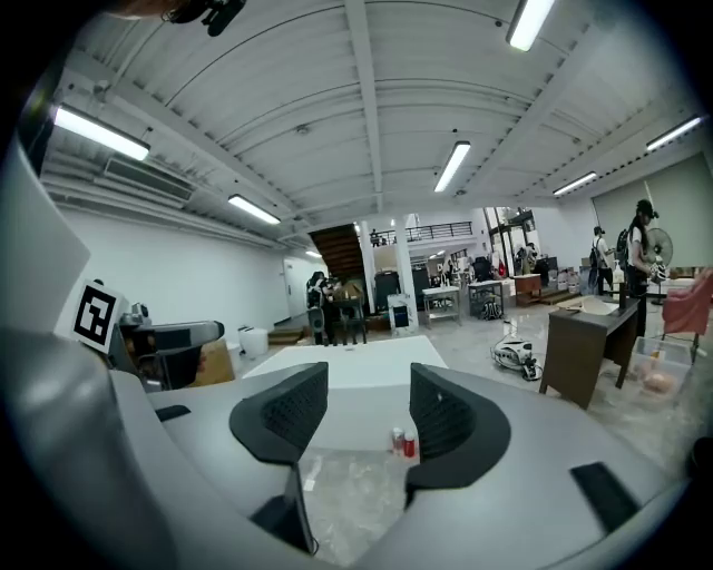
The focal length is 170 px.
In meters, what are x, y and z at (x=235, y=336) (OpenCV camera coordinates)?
(-2.744, 1.098, 2.934)

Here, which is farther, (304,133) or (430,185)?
(430,185)

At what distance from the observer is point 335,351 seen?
1.507m

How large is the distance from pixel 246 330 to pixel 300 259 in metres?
3.443

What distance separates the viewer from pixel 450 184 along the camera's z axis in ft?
9.632

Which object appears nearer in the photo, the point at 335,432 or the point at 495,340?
the point at 335,432

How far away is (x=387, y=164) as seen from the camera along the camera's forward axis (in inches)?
88.58

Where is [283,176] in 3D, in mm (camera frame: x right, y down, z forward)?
(-1241, -1619, 2120)

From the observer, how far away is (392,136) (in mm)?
1674

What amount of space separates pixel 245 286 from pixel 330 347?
3.136m

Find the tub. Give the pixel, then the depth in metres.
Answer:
[344,362], 1.253 metres

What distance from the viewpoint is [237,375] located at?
2.100 metres

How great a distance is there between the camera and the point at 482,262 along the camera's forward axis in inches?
170.19

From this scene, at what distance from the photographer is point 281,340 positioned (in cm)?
359.4

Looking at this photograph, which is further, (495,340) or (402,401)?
(495,340)

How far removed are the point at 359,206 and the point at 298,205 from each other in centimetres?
133.7

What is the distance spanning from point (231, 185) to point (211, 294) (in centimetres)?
198.6

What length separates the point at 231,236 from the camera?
2.916 m
